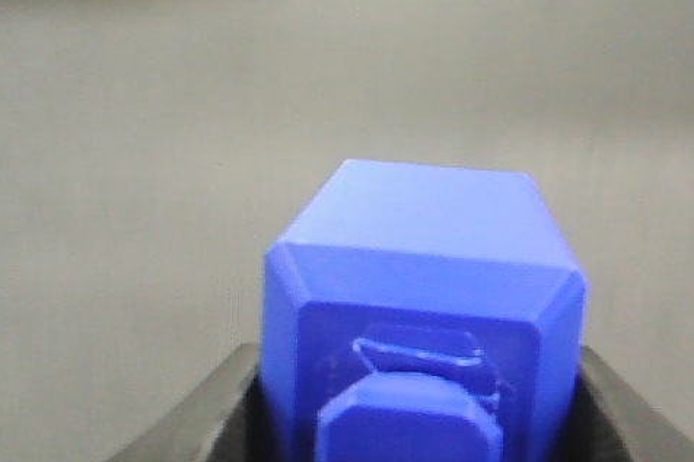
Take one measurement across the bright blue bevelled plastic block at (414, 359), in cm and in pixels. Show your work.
True size: about 4.6 cm
Endpoints: (263, 347), (574, 372)
Apparent size = sqrt((574 - 263)^2 + (372 - 347)^2) = 312 px
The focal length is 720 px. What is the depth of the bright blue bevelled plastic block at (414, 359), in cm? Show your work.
Distance = focal length * true size / apparent size = 720 * 4.6 / 312 = 10.6 cm
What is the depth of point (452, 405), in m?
0.10
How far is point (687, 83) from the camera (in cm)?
73.6
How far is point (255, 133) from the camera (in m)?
0.69
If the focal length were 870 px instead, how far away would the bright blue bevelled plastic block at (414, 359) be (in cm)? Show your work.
Distance = focal length * true size / apparent size = 870 * 4.6 / 312 = 12.8 cm
